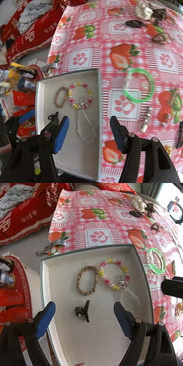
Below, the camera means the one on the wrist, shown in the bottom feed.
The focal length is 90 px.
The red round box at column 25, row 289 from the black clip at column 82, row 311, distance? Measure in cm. 40.2 cm
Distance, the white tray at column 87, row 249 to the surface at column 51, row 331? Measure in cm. 18.0 cm
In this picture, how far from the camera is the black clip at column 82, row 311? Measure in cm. 14.6 cm
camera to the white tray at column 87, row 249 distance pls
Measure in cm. 17.0 cm
